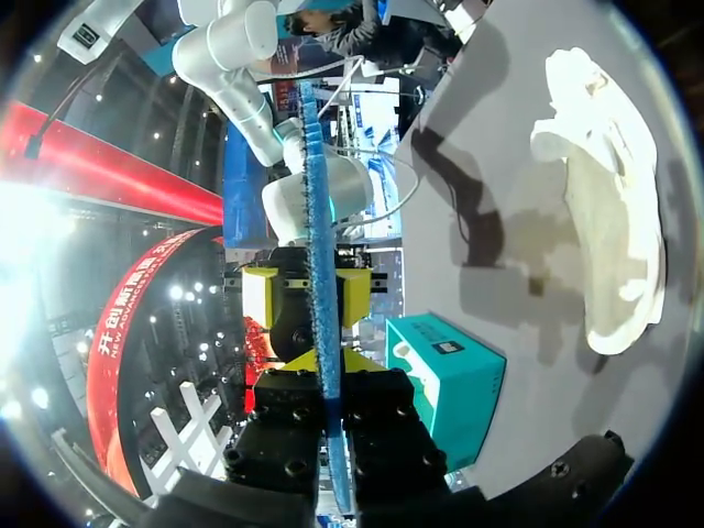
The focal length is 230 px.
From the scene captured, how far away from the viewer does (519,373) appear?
0.265 metres

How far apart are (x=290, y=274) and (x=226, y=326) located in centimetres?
729.4

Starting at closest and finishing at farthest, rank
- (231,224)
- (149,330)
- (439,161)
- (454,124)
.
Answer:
1. (454,124)
2. (439,161)
3. (231,224)
4. (149,330)

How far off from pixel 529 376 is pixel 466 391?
0.110m

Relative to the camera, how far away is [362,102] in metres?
2.158

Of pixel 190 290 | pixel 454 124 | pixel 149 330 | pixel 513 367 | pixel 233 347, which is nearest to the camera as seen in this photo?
pixel 513 367

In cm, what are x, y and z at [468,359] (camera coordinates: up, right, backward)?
(-16.8, 21.6, -34.2)

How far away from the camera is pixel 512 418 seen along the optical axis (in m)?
0.255

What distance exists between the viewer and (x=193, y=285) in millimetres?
5100

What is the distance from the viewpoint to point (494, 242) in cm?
35.1

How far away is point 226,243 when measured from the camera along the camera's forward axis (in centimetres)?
224.2

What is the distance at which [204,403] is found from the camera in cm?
452.3

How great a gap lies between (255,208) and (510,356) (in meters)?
2.447

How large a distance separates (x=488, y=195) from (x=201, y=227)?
6.239 metres

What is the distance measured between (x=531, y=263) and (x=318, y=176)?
1.108ft

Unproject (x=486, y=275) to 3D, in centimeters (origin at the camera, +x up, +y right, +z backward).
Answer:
(-2.3, 26.7, -38.0)

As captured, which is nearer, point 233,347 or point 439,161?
point 439,161

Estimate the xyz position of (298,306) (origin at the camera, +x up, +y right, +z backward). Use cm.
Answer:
(-3.7, -3.9, -19.3)

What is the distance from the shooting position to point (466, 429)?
12.01 inches

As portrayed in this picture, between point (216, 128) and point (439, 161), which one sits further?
point (216, 128)

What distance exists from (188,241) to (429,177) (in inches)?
232.39

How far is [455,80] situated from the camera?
0.345m

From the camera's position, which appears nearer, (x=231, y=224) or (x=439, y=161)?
(x=439, y=161)
